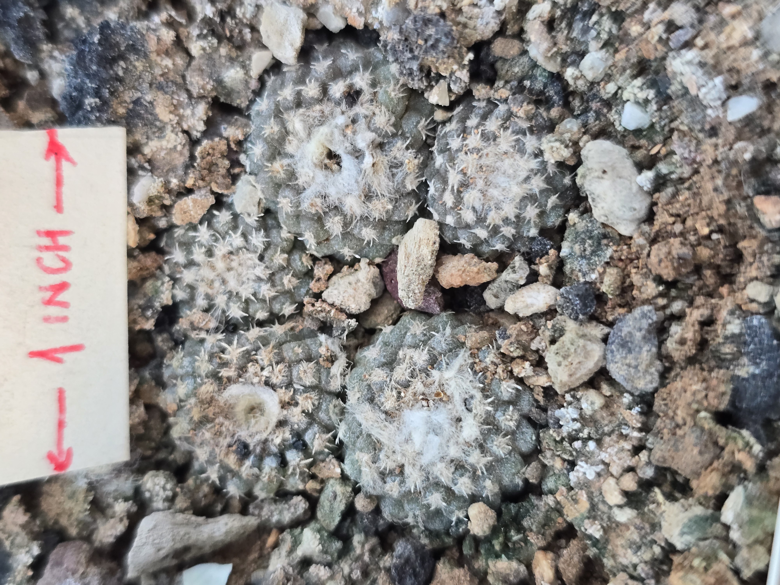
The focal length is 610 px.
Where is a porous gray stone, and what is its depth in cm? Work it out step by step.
Position in the image: (182, 538)
Opposite edges: (127, 555), (258, 519)
Apparent size = √((258 − 127)² + (555 − 519)²) = 136 px
Actual size ≈ 1.0 cm
Distance from the camera = focal length × actual size ÷ apparent size = 610 × 1.0 ÷ 136 = 4.5 cm
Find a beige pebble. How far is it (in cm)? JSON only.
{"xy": [417, 261], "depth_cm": 4.6}
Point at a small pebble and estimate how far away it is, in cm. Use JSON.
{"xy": [613, 186], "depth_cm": 3.9}
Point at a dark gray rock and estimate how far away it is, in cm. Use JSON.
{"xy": [100, 72], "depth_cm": 4.6}
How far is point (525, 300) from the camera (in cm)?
4.4
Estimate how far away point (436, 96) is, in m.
0.045
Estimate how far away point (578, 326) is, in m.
0.042
